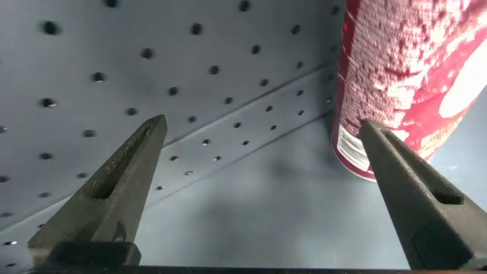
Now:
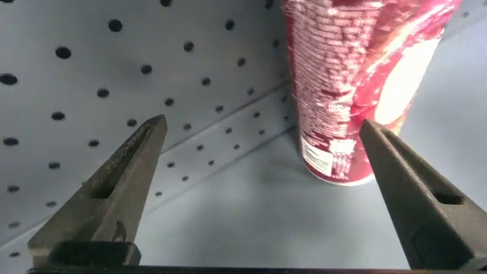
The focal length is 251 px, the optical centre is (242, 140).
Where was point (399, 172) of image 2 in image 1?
on the gripper
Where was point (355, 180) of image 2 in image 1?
hidden
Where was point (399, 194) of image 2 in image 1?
on the gripper
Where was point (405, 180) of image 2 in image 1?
on the gripper
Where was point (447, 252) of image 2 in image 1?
on the gripper
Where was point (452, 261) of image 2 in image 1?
on the gripper
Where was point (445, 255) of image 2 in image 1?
on the gripper
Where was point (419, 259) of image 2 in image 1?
on the gripper
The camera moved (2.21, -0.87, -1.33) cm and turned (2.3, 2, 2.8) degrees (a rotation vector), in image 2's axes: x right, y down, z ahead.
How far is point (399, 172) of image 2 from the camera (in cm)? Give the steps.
In image 1: it moves with the camera, so can't triangulate
Depth ≈ 9.3 cm
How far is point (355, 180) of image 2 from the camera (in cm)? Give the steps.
In image 1: hidden, so can't triangulate
Depth ≈ 17.6 cm
